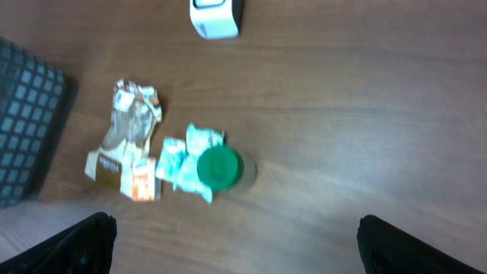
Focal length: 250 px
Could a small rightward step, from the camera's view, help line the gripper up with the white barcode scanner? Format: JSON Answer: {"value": "no"}
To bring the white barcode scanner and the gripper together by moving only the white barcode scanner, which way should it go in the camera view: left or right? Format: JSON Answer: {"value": "right"}
